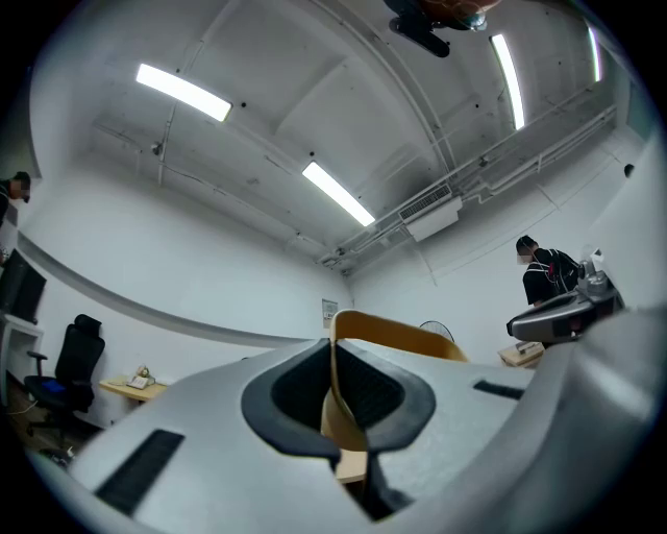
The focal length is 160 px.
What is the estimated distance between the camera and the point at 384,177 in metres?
2.198

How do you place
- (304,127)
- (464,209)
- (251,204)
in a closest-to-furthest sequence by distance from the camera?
1. (304,127)
2. (251,204)
3. (464,209)

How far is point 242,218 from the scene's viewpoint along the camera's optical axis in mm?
2277

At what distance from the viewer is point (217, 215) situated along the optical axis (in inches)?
80.91

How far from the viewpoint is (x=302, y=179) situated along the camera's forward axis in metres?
2.152

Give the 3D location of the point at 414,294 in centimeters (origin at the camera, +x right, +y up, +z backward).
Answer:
(155.0, -60.4, -270.5)

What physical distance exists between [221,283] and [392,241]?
10.767 ft

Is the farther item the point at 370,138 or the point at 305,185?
the point at 305,185

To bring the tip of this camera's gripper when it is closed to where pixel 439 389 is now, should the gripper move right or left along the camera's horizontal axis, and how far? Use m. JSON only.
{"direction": "right", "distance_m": 0.037}

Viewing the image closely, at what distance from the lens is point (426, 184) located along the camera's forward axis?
7.877ft

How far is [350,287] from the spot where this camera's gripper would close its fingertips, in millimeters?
3815

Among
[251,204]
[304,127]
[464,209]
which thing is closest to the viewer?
[304,127]

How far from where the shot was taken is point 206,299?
1550 mm

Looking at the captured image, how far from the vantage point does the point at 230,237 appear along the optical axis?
2115 millimetres

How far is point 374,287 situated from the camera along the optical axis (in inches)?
132.87

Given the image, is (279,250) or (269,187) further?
(279,250)

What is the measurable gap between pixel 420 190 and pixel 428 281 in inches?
66.28

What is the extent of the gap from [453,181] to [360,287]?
9.676 feet

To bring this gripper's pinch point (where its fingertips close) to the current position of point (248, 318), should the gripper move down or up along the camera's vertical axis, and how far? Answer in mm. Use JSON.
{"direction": "down", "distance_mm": 685}

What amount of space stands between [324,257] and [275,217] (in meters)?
1.293

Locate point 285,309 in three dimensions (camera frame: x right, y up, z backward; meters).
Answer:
(-0.726, -0.729, -2.329)

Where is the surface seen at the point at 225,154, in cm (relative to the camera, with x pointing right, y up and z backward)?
(-144.2, 146.8, -163.7)

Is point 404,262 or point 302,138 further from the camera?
point 404,262

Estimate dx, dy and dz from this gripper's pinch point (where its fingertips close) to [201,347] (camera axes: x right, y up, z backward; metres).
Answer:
(-1.495, -0.925, -1.242)

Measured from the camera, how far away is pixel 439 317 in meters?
2.255

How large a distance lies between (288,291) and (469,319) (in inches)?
117.36

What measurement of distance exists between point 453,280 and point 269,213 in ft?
10.678
